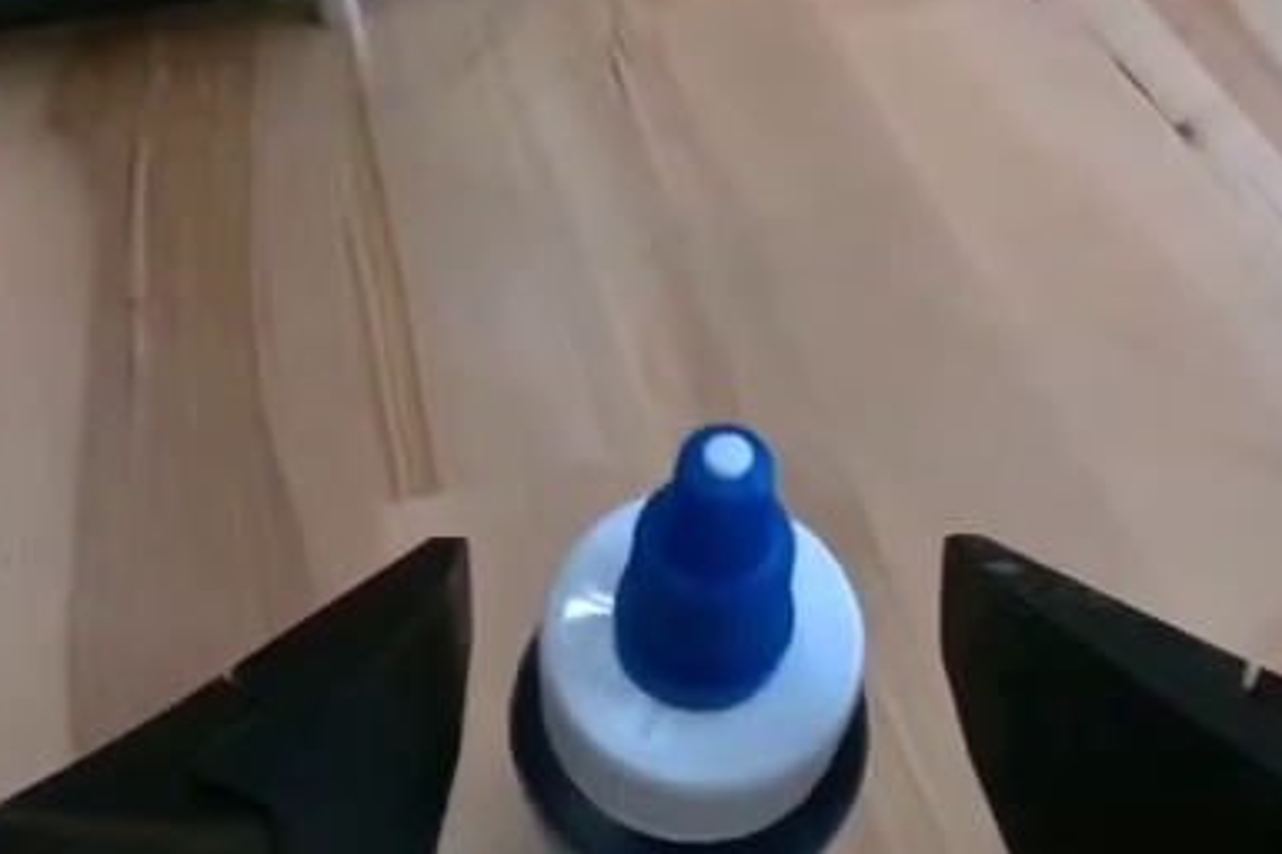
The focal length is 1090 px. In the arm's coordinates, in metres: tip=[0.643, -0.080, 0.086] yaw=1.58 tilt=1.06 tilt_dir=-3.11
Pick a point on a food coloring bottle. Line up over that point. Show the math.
Food coloring bottle: pixel (699, 685)
Where the gripper would land: (710, 845)
Offset right in the image ≈ -0.004 m
Offset up in the image ≈ -0.019 m (measured parallel to the ground, though from here the point appears above the landing spot)
Image right, in the arm's axes = (cos(yaw), sin(yaw)) = (cos(1.58), sin(1.58)) = (-0.009, 1.000)
Image up, in the arm's axes = (-sin(yaw), cos(yaw)) = (-1.000, -0.009)
Move = offset right · image right + offset up · image up = -0.004 · (-0.009, 1.000) + (-0.019) · (-1.000, -0.009) = (0.019, -0.004) m
New position = tip + move = (0.643, -0.080) + (0.019, -0.004) = (0.662, -0.084) m
Length of the move = √(0.019² + (-0.004)²) = 0.019 m
Lined up already (within 0.02 m)? 0.019 < 0.02, so yes
